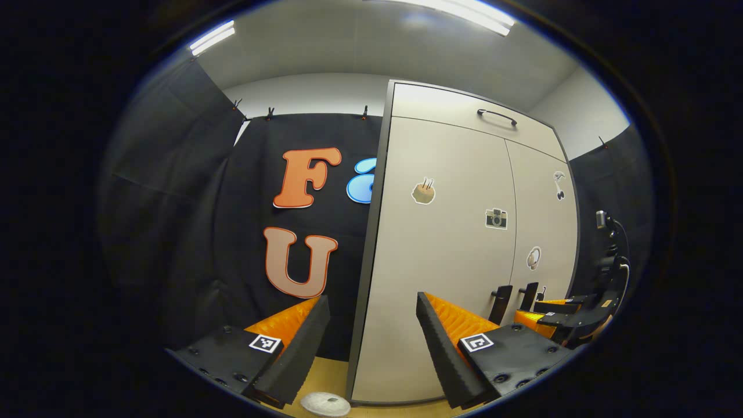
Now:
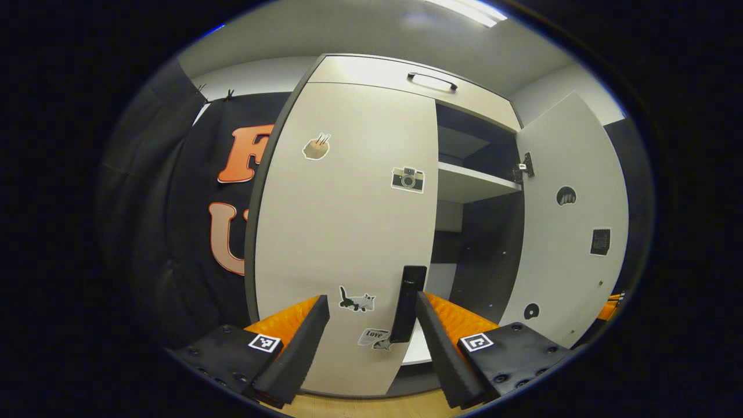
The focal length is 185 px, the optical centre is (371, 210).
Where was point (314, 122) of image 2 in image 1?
[415, 165]
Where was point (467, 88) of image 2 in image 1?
[523, 122]
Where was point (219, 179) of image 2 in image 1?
[275, 203]
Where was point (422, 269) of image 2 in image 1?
[509, 288]
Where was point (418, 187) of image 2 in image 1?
[503, 225]
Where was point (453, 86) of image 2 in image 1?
[513, 121]
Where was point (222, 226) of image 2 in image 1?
[280, 250]
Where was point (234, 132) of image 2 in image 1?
[285, 155]
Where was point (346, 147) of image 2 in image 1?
[449, 192]
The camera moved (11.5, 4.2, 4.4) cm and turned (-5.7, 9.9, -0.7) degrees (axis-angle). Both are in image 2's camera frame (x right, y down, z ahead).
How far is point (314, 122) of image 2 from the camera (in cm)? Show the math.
In image 1: (415, 165)
Lens distortion: too large to triangulate
Estimated depth: about 25.5 cm
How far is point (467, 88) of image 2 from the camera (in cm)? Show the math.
In image 1: (523, 122)
Lens distortion: too large to triangulate
Estimated depth: about 31.9 cm
